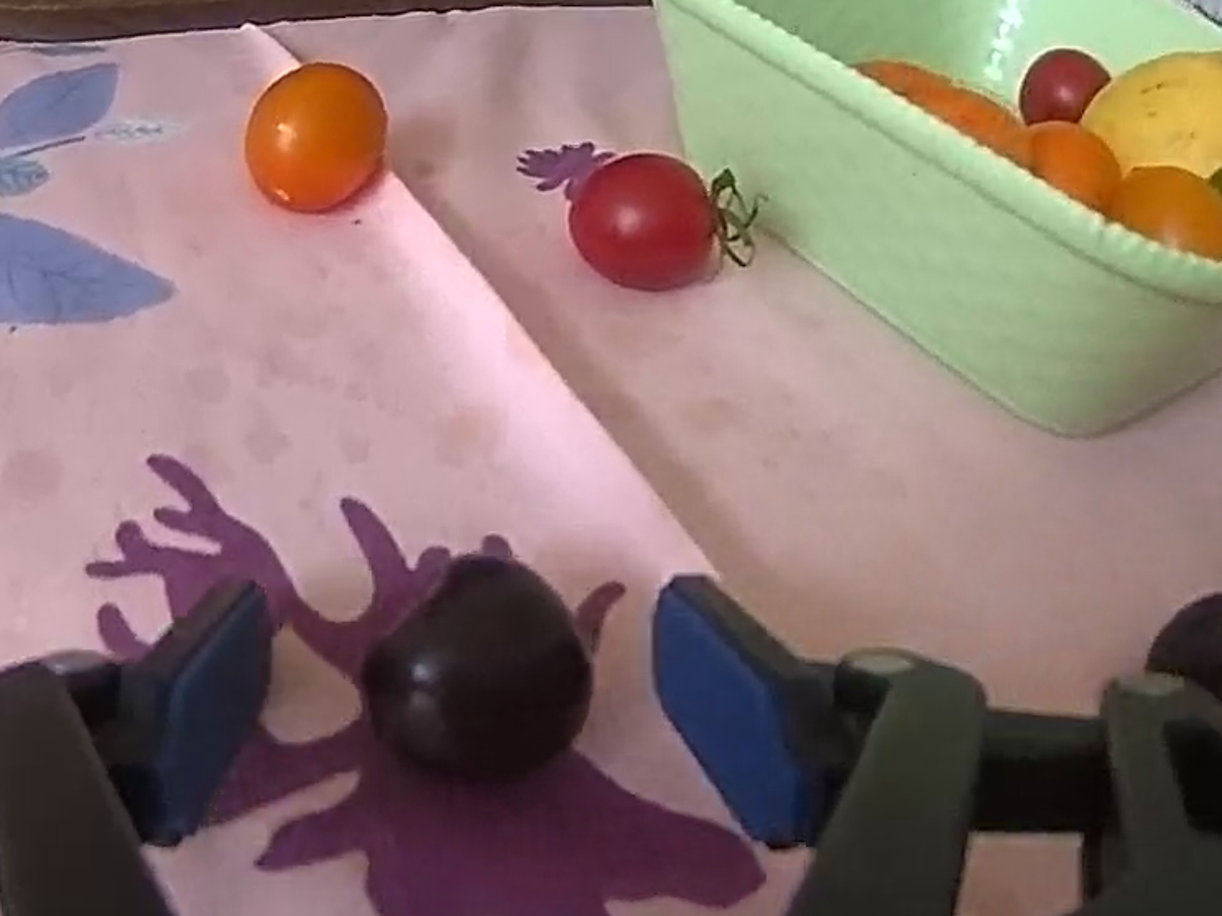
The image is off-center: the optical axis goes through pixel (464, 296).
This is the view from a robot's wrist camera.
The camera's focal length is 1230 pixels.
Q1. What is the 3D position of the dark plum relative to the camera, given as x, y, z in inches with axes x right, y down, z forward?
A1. 0.0, 1.7, 5.7

